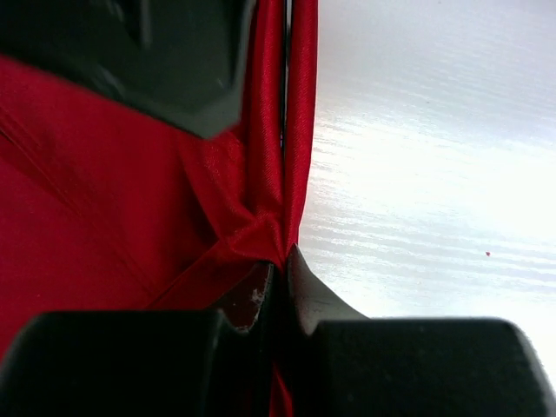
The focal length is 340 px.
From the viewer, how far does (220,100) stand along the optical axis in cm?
7.3

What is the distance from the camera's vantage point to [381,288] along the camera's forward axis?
6.37 inches

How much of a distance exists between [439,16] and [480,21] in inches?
0.83

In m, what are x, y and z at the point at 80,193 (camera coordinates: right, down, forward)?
(-0.085, -0.007, 0.142)

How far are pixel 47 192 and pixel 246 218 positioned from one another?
0.08 meters

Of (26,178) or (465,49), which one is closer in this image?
(26,178)

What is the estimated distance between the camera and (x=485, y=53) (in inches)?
6.36

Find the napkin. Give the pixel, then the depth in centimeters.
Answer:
(88, 192), 14.3 centimeters

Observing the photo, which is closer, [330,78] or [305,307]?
[305,307]

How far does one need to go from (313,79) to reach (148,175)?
0.08 m

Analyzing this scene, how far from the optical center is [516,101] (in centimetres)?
16.4

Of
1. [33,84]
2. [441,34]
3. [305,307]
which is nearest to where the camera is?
[305,307]

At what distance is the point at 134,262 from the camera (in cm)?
14.5

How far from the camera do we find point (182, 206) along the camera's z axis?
14.6cm

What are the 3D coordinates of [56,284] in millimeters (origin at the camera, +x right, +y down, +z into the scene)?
(-96, 32, 144)

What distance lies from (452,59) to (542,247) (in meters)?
0.10

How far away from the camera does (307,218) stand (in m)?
0.16

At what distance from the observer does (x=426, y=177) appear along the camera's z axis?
16.2 cm
